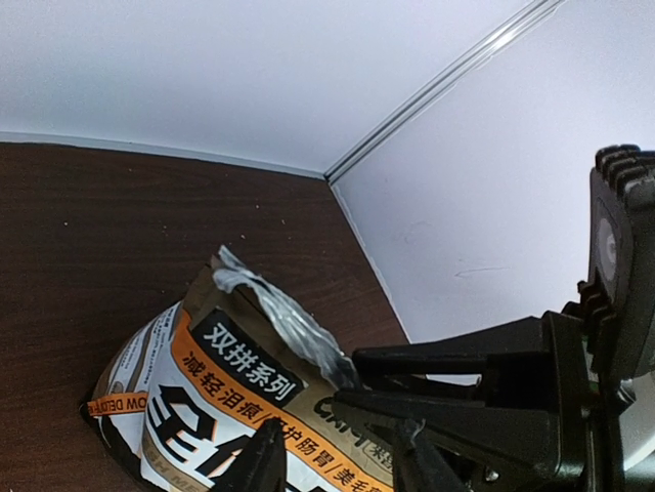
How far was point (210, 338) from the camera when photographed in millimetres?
148

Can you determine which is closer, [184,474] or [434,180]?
[184,474]

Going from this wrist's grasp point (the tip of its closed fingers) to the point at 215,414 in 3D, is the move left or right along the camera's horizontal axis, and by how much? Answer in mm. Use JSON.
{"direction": "left", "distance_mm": 62}

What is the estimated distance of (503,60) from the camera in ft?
2.075

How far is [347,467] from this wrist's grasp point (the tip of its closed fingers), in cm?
10.1

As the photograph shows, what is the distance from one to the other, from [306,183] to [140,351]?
63.0 cm

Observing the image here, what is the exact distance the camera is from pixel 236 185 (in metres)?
0.609

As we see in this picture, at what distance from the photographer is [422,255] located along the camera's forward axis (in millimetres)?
782

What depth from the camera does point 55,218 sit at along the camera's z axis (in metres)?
0.328

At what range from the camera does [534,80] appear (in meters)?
0.596

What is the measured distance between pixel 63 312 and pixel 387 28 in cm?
64.9

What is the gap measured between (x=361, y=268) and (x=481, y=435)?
2.211 ft

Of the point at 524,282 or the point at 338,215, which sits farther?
the point at 338,215

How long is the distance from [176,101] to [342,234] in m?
0.454

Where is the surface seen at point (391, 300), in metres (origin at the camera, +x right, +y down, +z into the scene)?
(0.135, 0.107, 0.831)

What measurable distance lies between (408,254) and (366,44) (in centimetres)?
47.1

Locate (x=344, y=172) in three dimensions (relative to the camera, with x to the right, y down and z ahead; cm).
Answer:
(2.1, -21.7, 87.8)

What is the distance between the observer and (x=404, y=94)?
0.728m

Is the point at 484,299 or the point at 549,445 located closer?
the point at 549,445

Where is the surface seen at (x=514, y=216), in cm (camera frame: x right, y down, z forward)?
(37.2, -8.3, 65.4)

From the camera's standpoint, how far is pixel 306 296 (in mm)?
589

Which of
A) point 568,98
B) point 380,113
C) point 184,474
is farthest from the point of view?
point 380,113

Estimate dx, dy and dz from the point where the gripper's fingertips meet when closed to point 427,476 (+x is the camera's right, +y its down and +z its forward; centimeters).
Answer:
(1.8, -0.6, -3.1)

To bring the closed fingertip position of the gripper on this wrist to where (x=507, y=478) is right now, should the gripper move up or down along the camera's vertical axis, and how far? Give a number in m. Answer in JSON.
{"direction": "down", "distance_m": 0.017}

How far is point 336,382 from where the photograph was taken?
132mm

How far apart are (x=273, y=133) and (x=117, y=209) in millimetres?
358

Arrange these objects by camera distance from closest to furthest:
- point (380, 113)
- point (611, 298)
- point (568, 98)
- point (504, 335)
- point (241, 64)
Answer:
point (611, 298), point (504, 335), point (241, 64), point (568, 98), point (380, 113)
